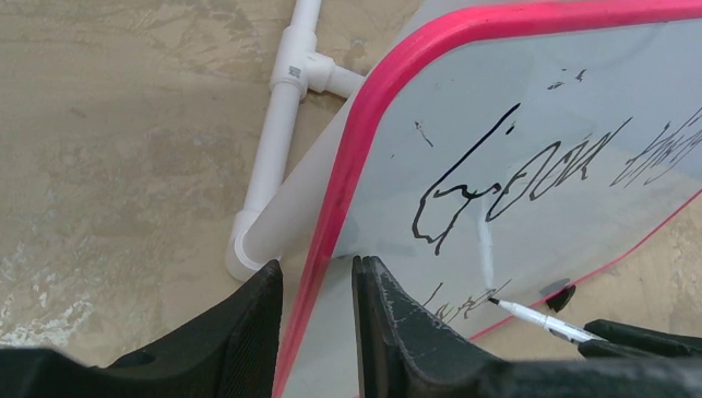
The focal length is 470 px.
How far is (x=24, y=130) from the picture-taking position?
33.1cm

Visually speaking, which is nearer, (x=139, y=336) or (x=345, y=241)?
(x=345, y=241)

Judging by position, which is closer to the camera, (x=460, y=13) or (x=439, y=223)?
(x=460, y=13)

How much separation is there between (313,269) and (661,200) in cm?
29.2

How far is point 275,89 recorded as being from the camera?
1.334 ft

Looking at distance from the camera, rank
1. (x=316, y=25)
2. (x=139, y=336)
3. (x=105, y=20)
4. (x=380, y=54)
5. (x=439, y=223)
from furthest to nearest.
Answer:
(x=380, y=54) → (x=316, y=25) → (x=105, y=20) → (x=139, y=336) → (x=439, y=223)

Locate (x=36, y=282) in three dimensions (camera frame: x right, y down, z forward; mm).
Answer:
(-202, 54, 299)

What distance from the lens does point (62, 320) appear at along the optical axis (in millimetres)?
297

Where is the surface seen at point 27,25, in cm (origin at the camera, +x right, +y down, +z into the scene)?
(-25.5, -13.6, 36.1)

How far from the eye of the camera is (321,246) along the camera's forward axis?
0.444 feet

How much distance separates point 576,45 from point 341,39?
1.298ft

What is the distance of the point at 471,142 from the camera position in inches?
5.23

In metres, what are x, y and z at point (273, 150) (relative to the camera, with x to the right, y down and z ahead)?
(-0.063, -0.039, 0.379)

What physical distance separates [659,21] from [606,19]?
0.080 feet

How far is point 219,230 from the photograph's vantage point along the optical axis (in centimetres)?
36.0

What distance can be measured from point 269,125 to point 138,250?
141mm

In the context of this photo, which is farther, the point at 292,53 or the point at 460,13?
the point at 292,53

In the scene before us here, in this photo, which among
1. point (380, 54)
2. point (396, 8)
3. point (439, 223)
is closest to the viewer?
point (439, 223)

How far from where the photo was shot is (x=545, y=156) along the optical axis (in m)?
0.167

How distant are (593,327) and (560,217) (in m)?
0.092

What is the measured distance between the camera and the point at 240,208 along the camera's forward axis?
14.68 inches

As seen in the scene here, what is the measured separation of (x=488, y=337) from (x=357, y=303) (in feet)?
1.074

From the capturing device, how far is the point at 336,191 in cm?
11.9
